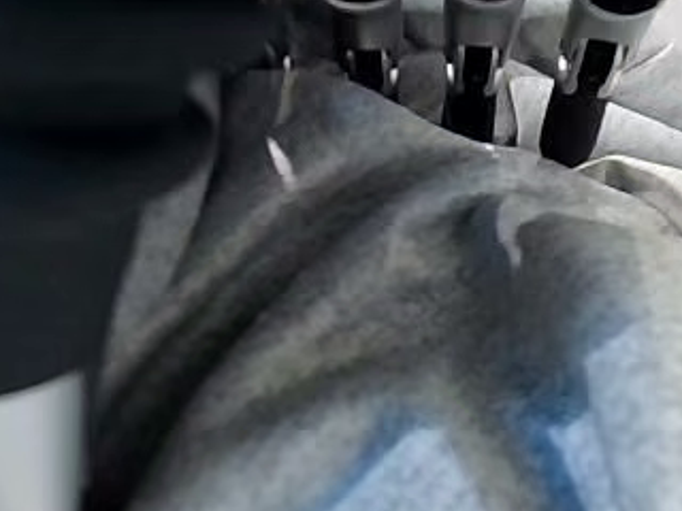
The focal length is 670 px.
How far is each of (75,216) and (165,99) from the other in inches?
0.48

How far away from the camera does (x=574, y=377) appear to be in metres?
0.09

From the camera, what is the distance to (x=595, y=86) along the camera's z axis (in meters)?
0.14

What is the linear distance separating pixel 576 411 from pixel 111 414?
6.9 cm

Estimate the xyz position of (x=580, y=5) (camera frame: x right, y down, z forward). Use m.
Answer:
(0.042, -0.044, 0.117)

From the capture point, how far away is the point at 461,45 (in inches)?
5.29

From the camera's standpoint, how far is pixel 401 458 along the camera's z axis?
0.09 metres

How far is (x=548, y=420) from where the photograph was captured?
93mm

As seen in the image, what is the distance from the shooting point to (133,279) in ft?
0.34

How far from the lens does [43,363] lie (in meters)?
0.06

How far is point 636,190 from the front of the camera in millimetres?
151

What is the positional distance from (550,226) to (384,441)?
4.3 cm

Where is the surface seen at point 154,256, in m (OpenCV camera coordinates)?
(-0.027, 0.000, 0.102)

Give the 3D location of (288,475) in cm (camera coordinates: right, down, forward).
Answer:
(-0.7, 3.0, 9.1)

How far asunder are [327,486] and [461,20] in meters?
0.09

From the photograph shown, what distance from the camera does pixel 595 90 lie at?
13.6 cm

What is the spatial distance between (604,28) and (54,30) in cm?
9.7
